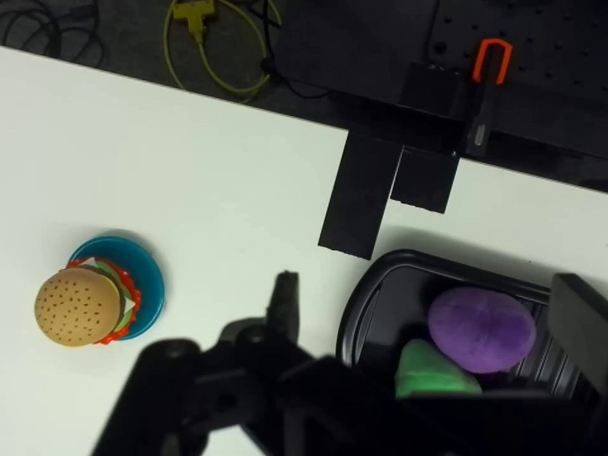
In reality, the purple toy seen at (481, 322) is 3.2 inches wide.
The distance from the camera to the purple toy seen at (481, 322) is 14.2 inches.
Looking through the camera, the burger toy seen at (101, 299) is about 15.6 inches away.
